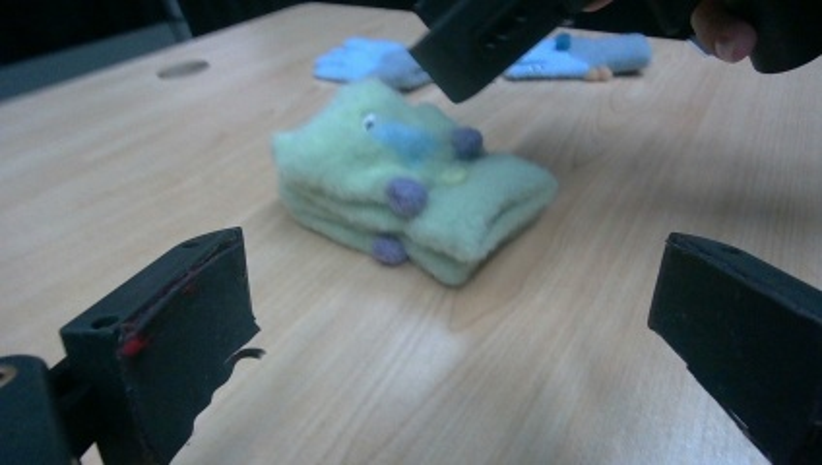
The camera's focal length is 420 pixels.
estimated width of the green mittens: 7.1 centimeters
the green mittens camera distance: 16.4 centimeters
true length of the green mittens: 10.4 centimeters
